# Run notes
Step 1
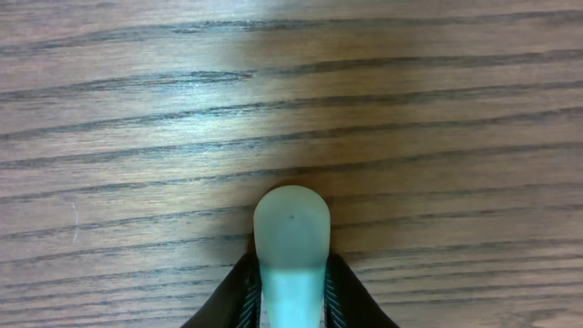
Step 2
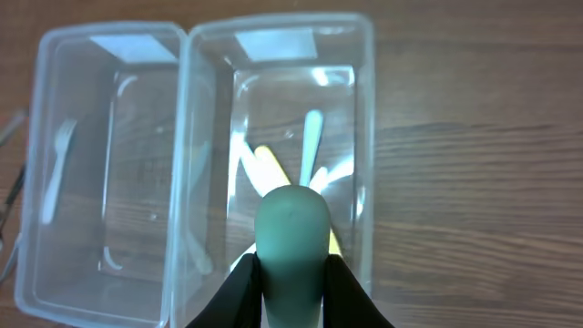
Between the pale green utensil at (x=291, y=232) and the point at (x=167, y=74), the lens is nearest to the pale green utensil at (x=291, y=232).
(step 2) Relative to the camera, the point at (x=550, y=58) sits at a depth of 32 centimeters.
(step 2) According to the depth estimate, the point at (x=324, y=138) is 36 centimeters from the camera.
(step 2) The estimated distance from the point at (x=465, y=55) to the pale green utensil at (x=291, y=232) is 36 centimeters.
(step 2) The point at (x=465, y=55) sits 34 centimeters from the camera.
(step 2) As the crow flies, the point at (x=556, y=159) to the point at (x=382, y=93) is 20 centimeters.
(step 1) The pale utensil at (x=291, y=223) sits 8 centimeters from the camera.
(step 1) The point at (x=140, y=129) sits 8 centimeters from the camera.
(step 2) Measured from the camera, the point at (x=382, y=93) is 36 centimeters away.
